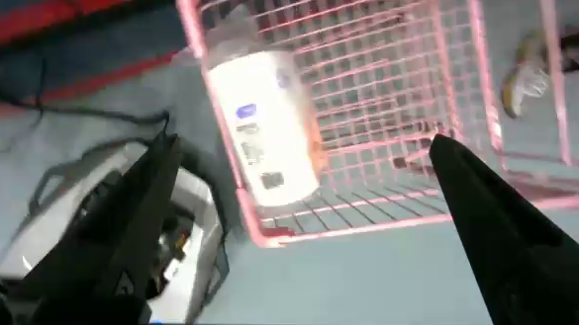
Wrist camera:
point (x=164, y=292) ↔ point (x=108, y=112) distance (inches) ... 21.4
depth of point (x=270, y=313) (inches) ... 41.8
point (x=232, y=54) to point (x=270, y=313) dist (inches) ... 37.4
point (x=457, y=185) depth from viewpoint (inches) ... 4.4
